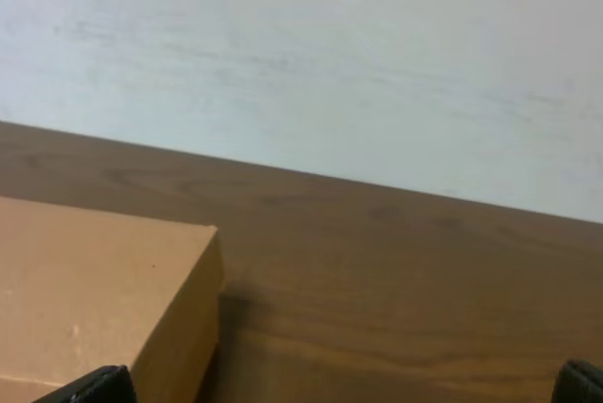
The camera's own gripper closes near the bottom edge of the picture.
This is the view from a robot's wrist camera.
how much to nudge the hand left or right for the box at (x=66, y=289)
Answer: Left by 12.8 cm.
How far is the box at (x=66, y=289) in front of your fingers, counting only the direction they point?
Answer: 10.0 cm.
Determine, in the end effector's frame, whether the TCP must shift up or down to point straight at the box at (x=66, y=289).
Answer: Down.
